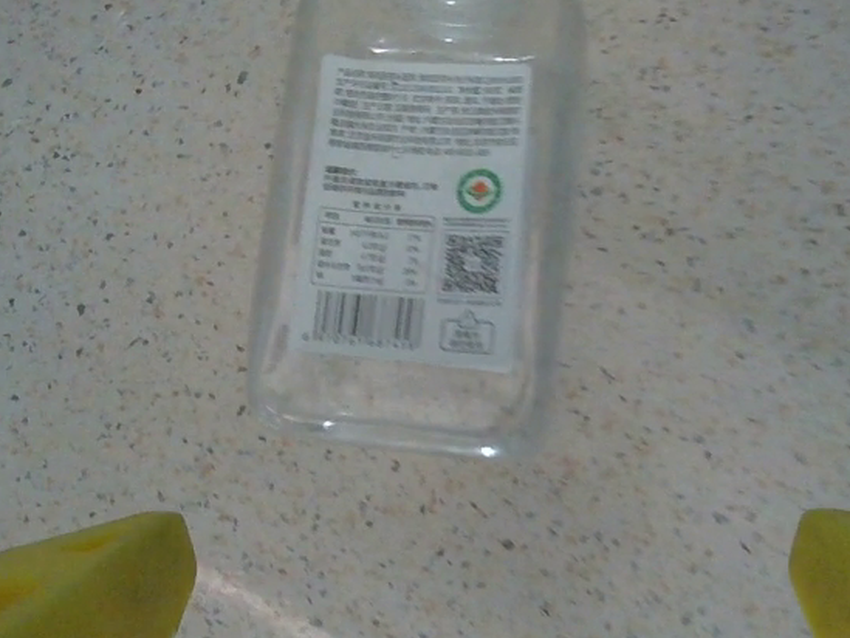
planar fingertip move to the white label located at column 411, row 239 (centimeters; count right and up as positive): -2, +2
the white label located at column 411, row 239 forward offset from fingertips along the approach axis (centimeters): 9
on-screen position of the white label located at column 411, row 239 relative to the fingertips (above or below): above
